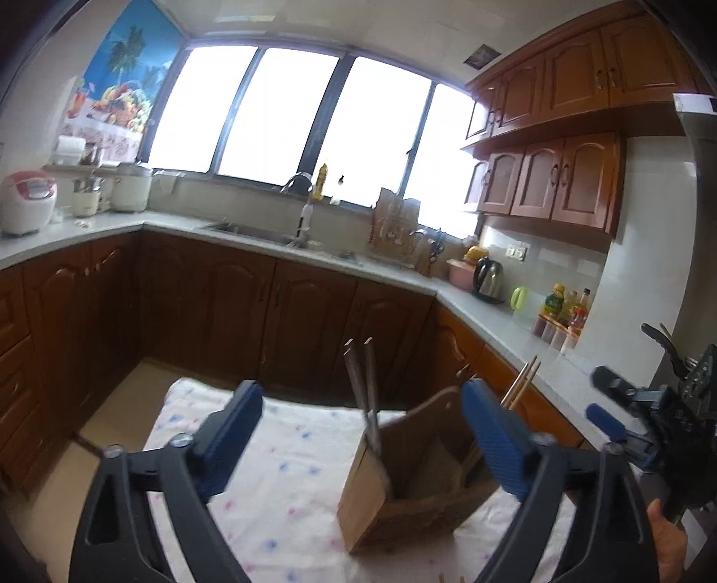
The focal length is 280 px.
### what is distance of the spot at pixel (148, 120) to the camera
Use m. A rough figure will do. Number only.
1.07

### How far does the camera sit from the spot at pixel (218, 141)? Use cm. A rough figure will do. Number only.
143

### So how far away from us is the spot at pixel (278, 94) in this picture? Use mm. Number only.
1360

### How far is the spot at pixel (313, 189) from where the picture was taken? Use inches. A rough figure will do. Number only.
58

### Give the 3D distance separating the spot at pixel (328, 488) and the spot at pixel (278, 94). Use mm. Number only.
1936

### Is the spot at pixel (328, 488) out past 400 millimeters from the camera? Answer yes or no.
No

